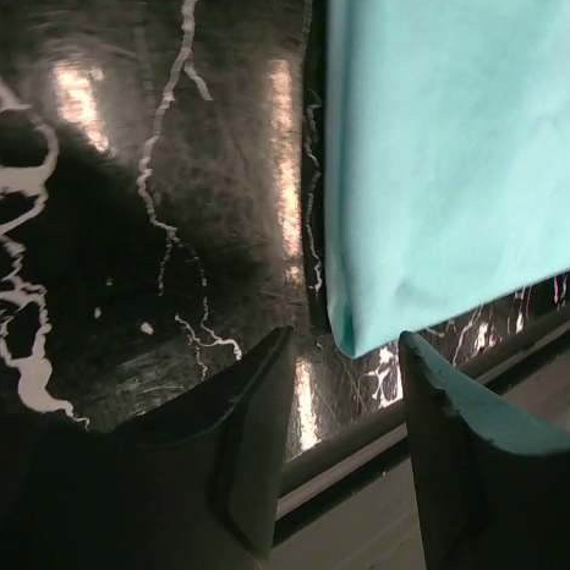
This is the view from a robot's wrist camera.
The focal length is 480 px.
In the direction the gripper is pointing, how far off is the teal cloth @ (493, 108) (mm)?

91 millimetres from the fingertips.

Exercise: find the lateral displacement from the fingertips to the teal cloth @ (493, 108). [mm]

Just about 57 millimetres right.

